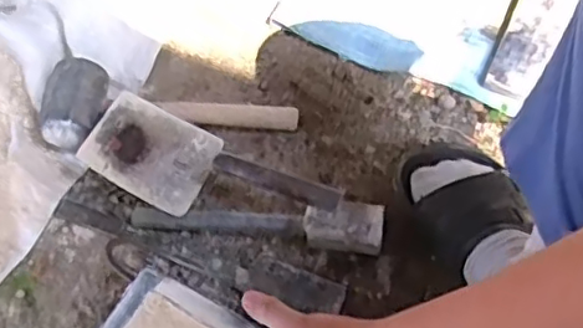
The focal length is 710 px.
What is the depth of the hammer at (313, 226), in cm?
73.5
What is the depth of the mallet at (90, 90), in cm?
80.7
